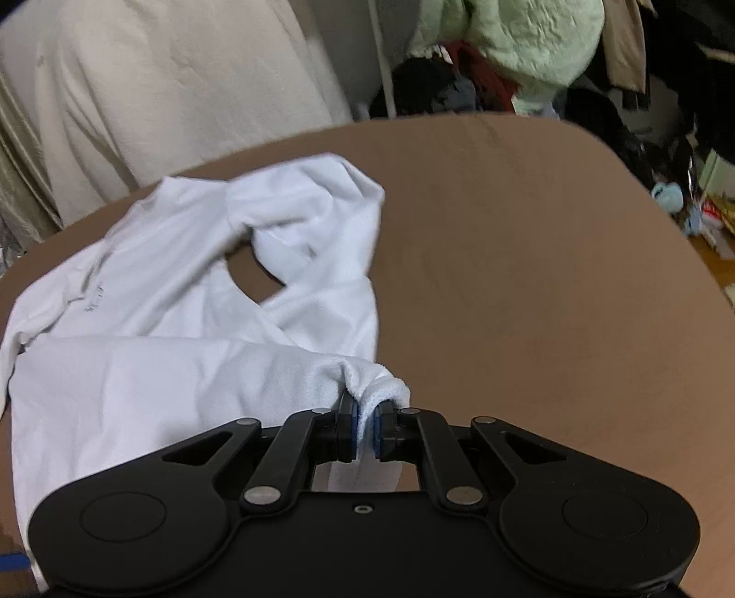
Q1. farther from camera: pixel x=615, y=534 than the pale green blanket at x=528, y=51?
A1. No.

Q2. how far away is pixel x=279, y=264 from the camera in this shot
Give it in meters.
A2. 0.279

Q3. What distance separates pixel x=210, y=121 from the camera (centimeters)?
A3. 56.0

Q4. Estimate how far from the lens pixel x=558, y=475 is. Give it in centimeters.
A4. 5.6

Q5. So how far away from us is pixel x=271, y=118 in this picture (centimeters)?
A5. 57.2

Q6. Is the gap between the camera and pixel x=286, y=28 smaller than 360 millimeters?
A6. No.

